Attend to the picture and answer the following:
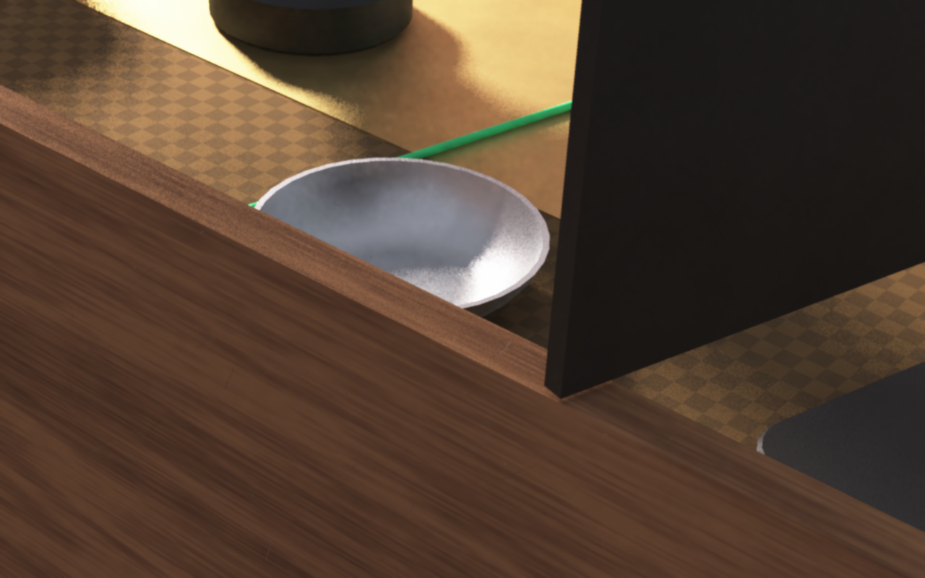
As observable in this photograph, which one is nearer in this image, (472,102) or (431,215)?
(431,215)

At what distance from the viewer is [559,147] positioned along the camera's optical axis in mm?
996

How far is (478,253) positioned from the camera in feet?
2.907

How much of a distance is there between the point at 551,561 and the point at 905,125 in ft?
0.575

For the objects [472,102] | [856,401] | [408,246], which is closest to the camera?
[856,401]

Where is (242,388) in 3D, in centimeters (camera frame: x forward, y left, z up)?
(65.0, 7.6, -3.4)

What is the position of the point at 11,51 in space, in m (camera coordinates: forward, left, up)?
(1.057, 0.254, 0.134)

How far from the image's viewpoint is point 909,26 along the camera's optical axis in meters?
0.562

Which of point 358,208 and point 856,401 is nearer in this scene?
point 856,401

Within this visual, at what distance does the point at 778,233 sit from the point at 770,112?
4.6 cm

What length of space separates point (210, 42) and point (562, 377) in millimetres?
585

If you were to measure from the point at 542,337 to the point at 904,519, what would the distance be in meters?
0.189

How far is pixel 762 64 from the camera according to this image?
53.1 cm

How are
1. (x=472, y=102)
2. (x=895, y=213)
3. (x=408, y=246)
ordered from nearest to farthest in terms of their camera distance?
(x=895, y=213) < (x=408, y=246) < (x=472, y=102)

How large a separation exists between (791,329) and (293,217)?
23.7 centimetres

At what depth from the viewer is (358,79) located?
1.050 metres

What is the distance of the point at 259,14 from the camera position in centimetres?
105.9

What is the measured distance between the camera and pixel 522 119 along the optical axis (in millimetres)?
1011

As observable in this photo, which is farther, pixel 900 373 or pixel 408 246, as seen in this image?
pixel 408 246

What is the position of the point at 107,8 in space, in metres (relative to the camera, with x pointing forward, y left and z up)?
(1.111, 0.210, 0.166)

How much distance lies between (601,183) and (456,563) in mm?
159

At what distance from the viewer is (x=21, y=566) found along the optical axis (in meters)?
0.802

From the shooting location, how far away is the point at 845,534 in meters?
0.510
